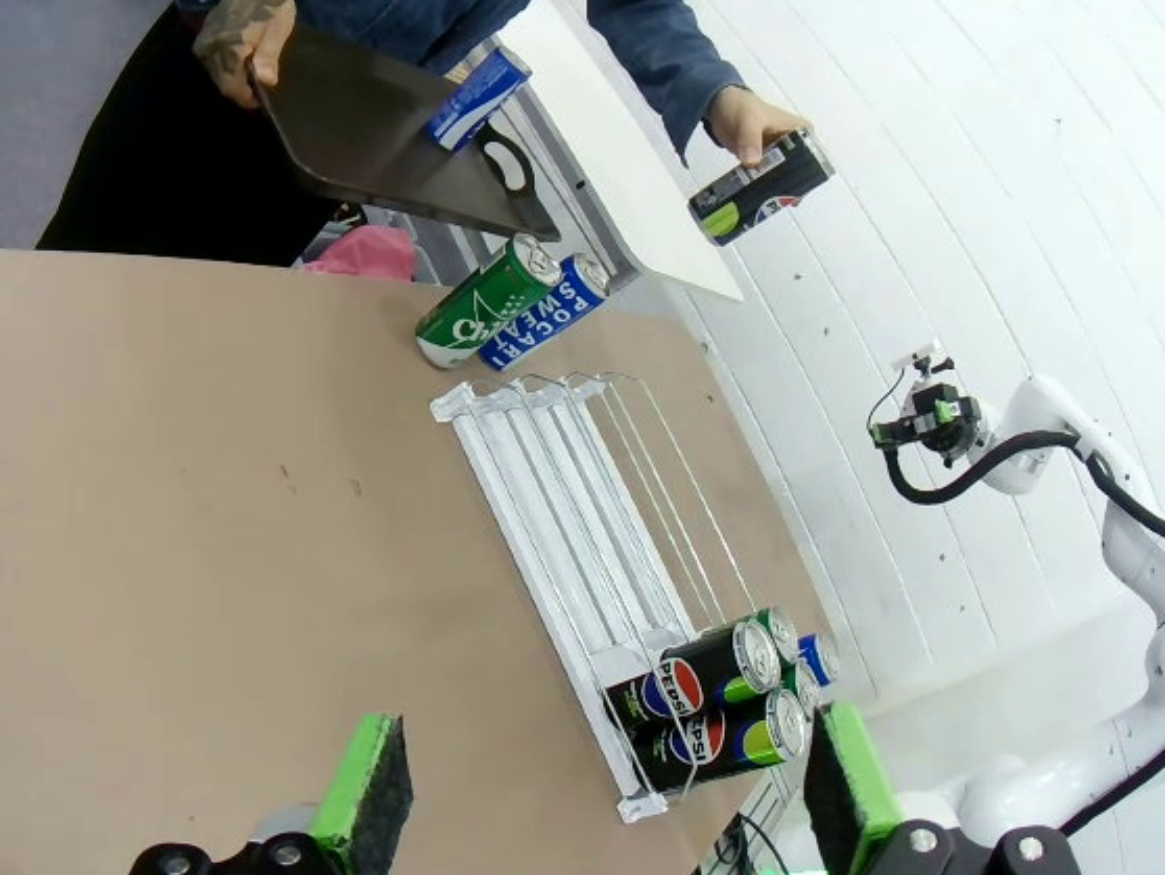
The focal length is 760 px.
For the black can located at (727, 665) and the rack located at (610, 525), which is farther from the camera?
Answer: rack
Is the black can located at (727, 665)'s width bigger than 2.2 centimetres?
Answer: Yes
